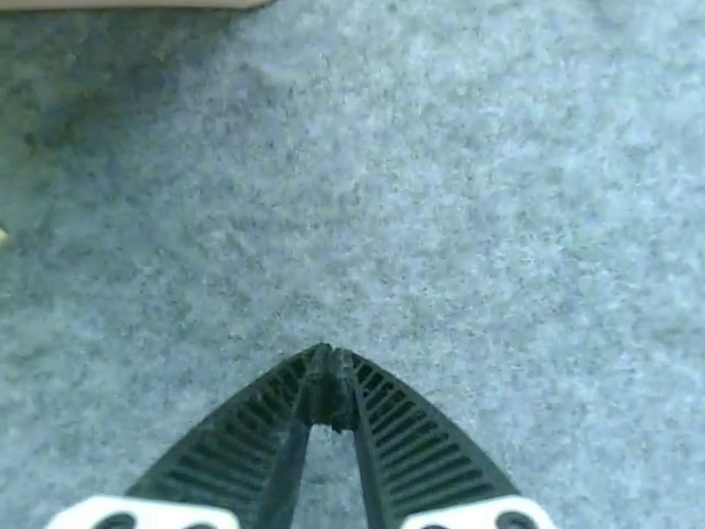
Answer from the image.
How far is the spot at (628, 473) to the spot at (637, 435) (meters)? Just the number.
0.010

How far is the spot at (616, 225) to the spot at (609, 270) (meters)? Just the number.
0.013

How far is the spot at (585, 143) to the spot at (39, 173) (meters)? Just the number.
0.163

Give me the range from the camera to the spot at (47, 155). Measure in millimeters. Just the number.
151

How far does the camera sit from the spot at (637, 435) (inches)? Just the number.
5.2

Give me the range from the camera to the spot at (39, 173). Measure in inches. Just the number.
5.9

